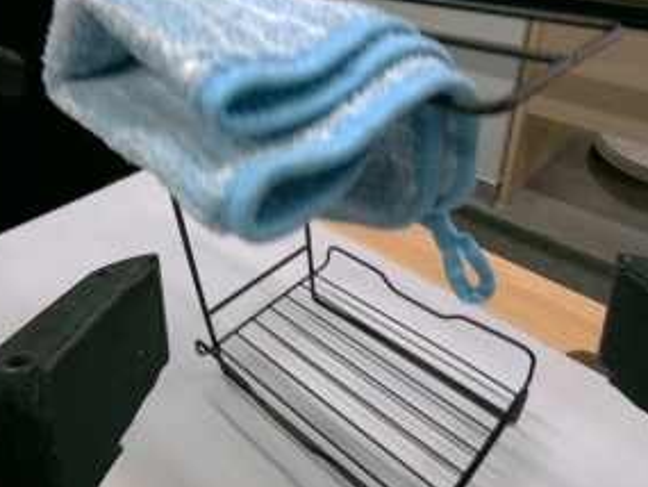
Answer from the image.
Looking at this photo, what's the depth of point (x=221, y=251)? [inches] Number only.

20.2

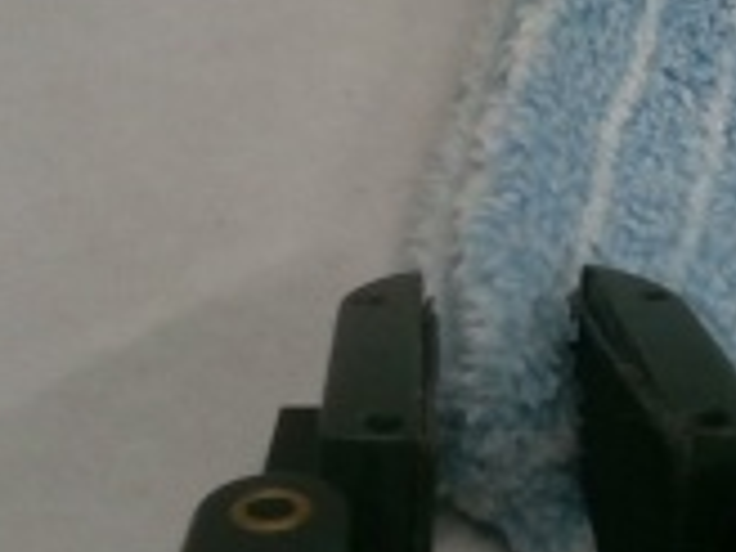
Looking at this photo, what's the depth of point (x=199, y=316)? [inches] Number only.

4.5

